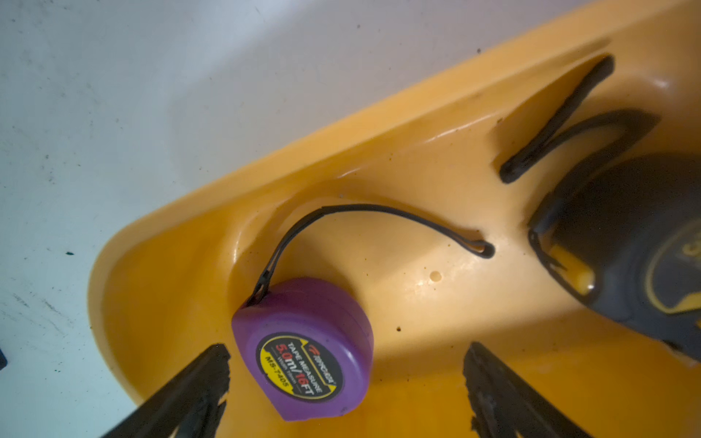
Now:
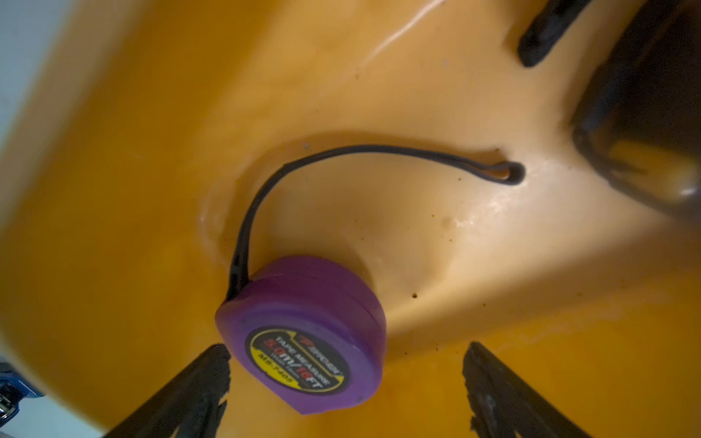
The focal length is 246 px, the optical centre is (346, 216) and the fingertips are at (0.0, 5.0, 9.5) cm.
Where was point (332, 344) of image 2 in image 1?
[335, 355]
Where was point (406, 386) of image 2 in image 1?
[377, 410]
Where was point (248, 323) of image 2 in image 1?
[267, 327]
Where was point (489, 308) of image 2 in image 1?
[455, 350]
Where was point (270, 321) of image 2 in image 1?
[287, 328]
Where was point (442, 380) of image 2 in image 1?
[408, 408]
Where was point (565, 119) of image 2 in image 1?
[524, 221]
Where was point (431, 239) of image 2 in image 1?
[421, 286]
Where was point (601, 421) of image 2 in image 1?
out of view
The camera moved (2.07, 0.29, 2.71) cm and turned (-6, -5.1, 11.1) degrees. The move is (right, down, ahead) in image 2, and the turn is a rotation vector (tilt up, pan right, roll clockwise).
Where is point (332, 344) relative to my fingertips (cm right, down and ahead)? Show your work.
Match in image 1: (335, 355)
Lens distortion: small
With the camera's turn undone = (335, 355) rotated by (6, 5.1, -11.1) degrees = (380, 321)
Disparity in x = 380 - 332 = 48 px
Pixels from centre = 380 - 346 = 34 px
Depth = (focal length * move right - pixels from centre * move ahead) / disparity = (246 * 2.07 - 34 * 2.71) / 48 = (509.22 - 92.14) / 48 = 417.08 / 48 = 8.7 cm
Right of the camera: about -0.5 cm
Down from the camera: about 4.2 cm
From the fingertips = (right, down, depth) - fingertips = (-0.5, 4.2, 8.7) - (0.0, 5.0, 9.5) = (-0.5, -0.8, -0.8) cm
Between the fingers? maybe
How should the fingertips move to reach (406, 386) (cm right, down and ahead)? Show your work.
Match in image 1: (377, 410)
Lens distortion: small, but non-square pixels can throw off triangulation
Estimated depth: about 13.7 cm
Right of the camera: about 3.4 cm
Down from the camera: about 8.9 cm
From the fingertips = (right, down, depth) - fingertips = (3.4, 8.9, 13.7) - (0.0, 5.0, 9.5) = (3.4, 3.9, 4.2) cm
Between the fingers? no
